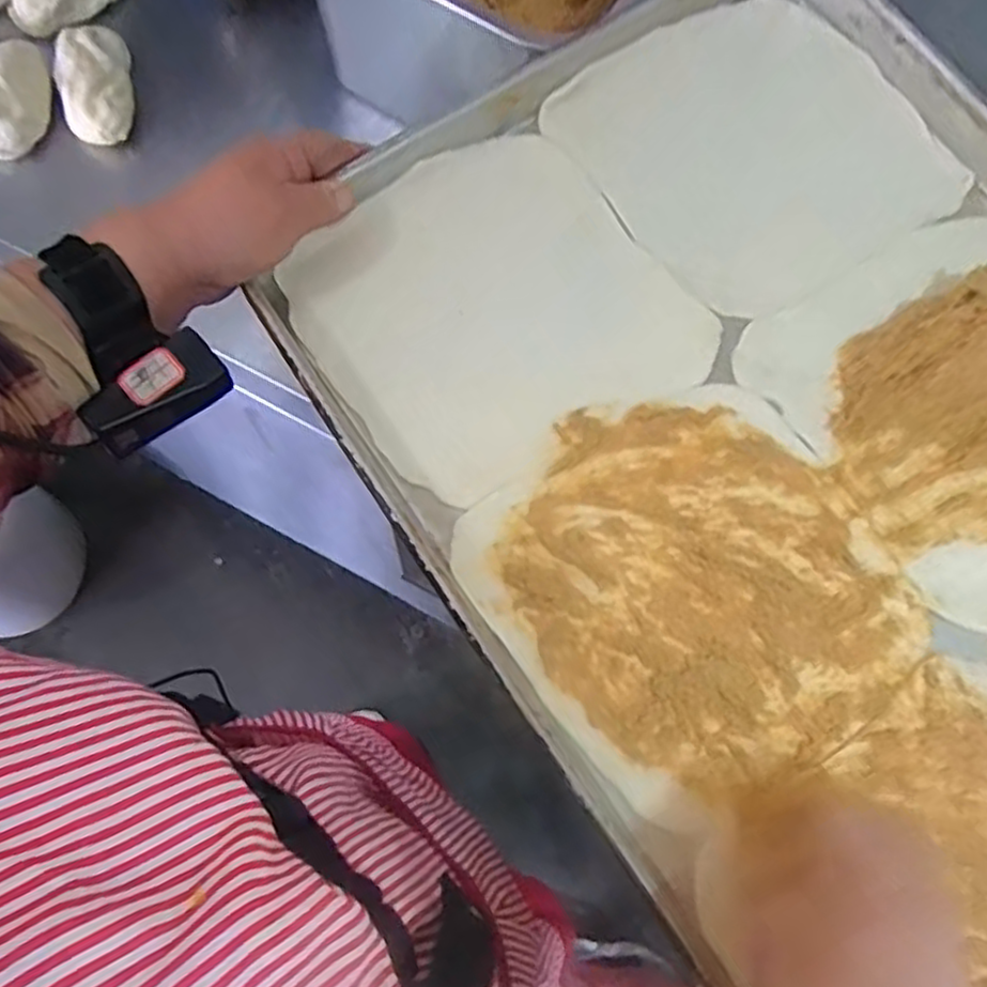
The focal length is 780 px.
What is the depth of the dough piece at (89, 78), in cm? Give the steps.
Edges: (88, 25), (100, 147)
Actual span ≈ 10.0 cm
Span in pixels = √((100 - 88)² + (147 - 25)²) = 123 px
Depth = focal length · actual span / span in pixels = 780 · 10.0 / 123 = 63.4 cm
